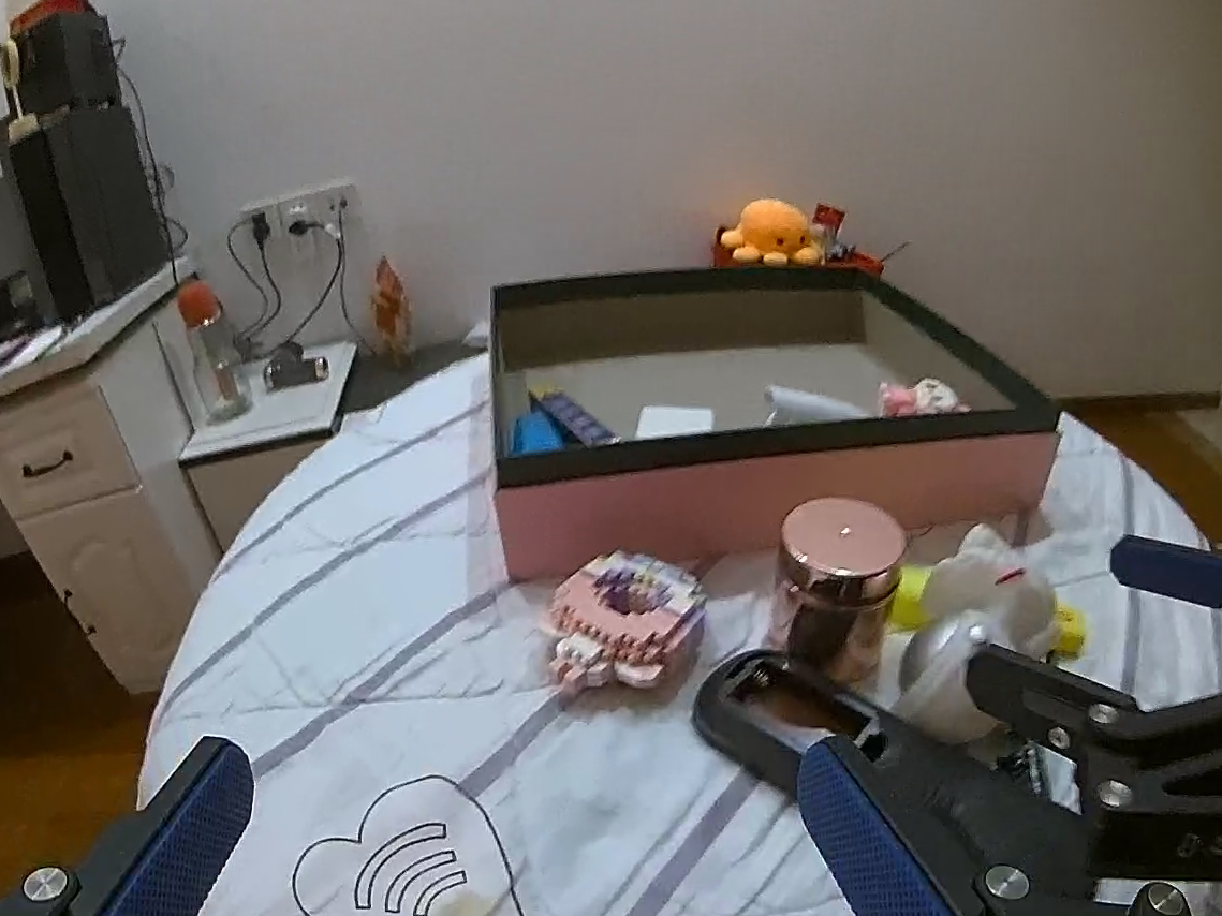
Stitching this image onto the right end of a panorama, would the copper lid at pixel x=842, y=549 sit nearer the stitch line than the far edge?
no

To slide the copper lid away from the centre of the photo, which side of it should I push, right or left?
left

